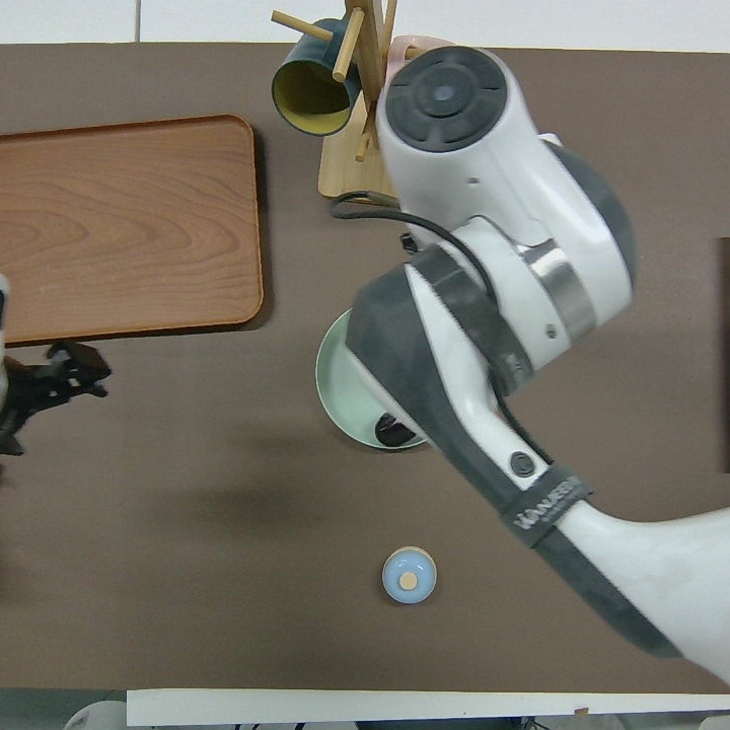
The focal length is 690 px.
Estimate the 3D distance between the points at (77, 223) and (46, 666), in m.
0.533
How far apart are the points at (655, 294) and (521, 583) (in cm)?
39.1
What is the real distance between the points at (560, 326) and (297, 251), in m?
0.557
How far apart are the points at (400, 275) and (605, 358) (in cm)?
50.7
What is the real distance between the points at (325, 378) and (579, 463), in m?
0.327
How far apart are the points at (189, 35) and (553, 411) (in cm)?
66.4
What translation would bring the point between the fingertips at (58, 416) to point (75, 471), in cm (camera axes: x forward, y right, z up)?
17.9, -7.7, -8.1
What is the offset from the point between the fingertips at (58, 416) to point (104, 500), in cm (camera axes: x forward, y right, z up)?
17.3, -3.8, -11.4
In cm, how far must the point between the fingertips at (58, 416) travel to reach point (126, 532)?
22.2
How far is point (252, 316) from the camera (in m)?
0.851
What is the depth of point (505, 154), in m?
0.360
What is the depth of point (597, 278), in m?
0.377
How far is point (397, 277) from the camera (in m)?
0.401
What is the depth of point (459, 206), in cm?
40.0
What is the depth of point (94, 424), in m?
0.839
